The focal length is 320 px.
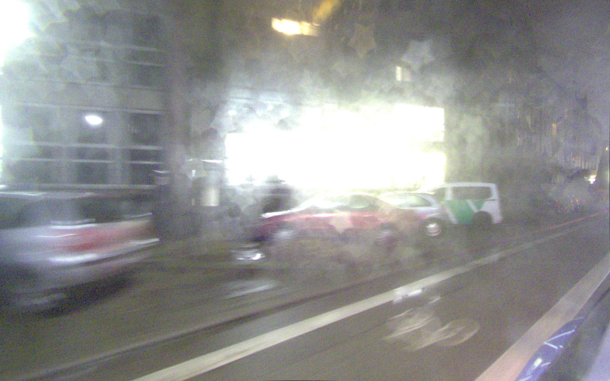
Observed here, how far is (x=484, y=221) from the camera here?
38.4 ft

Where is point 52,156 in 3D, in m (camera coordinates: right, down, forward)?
(-9.02, -1.06, 11.48)

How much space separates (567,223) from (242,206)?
1432cm

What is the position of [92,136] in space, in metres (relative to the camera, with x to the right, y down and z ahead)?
(-10.35, -2.42, 15.66)

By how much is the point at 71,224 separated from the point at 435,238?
9.04 m

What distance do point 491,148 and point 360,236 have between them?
96.7 feet

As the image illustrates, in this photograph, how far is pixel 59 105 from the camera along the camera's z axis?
37.7ft

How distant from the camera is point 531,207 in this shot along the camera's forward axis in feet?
48.3

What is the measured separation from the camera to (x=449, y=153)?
26106 mm

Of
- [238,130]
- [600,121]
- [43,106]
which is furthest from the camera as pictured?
[600,121]

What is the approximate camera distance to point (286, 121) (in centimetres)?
1733

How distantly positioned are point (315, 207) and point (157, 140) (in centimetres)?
856

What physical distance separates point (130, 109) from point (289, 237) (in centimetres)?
847

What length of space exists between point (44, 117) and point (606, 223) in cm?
2488

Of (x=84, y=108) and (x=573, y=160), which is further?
(x=573, y=160)

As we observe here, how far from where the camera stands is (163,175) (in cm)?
1094

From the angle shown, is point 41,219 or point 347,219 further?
point 347,219

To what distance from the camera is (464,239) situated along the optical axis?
918 centimetres

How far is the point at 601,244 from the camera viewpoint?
864 centimetres

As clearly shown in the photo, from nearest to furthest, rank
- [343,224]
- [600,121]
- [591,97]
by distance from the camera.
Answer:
[343,224], [591,97], [600,121]

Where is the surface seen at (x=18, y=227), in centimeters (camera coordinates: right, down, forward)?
(-335, 47, 374)

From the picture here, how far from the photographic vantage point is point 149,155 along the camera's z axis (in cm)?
1228

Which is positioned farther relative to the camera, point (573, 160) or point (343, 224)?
point (573, 160)
